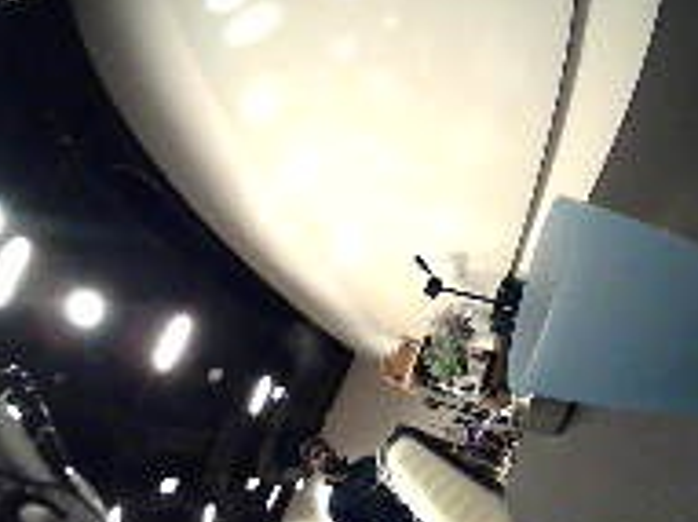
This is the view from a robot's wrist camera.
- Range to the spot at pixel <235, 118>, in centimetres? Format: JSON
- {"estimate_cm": 114.7}
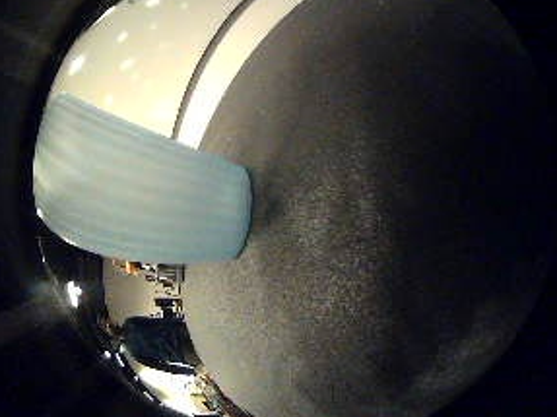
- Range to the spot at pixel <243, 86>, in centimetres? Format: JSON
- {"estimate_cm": 20.9}
